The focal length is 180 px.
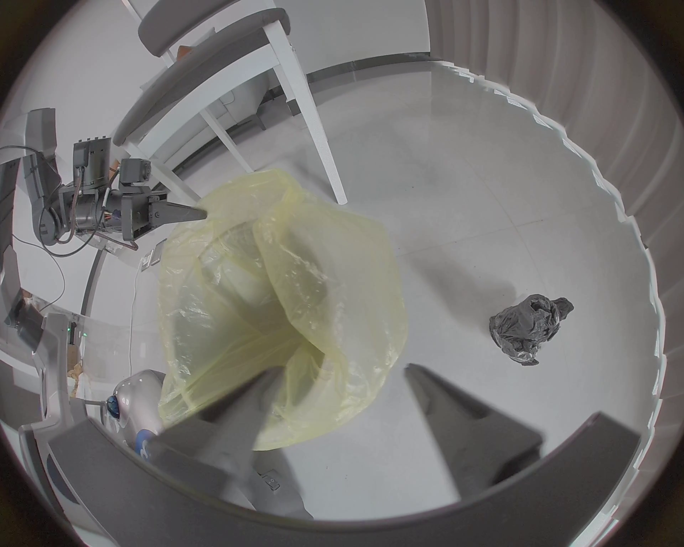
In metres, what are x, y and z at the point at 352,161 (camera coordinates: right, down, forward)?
(0.034, -0.370, 0.548)

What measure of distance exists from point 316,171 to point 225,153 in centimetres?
84.5

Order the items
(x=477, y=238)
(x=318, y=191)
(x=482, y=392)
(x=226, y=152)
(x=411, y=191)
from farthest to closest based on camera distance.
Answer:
1. (x=226, y=152)
2. (x=318, y=191)
3. (x=411, y=191)
4. (x=477, y=238)
5. (x=482, y=392)

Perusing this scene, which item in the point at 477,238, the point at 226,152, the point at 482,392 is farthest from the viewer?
the point at 226,152

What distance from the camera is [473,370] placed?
274mm

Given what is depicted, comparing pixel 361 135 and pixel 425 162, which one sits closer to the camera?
pixel 425 162

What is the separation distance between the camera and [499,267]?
1.061 ft

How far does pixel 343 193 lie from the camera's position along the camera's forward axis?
44.9 cm

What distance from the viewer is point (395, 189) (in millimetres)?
462

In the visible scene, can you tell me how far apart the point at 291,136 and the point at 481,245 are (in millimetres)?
899

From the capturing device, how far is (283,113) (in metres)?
0.926

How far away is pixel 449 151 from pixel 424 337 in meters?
0.562

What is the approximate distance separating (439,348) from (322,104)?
1257 mm

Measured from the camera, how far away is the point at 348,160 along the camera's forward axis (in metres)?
0.554

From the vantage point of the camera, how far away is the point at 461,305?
323 mm

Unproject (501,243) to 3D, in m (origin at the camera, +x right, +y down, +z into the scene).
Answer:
(0.365, -0.072, 0.338)

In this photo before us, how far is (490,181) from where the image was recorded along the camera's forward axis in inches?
15.71

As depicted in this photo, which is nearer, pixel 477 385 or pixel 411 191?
pixel 477 385

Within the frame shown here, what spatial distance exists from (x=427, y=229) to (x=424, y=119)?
55.9cm

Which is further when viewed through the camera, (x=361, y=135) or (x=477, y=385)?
(x=361, y=135)

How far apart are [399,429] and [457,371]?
0.499 feet

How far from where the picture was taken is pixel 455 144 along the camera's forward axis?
0.480m

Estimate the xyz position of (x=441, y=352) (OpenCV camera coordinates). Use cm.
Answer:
(18.6, 14.5, 30.3)
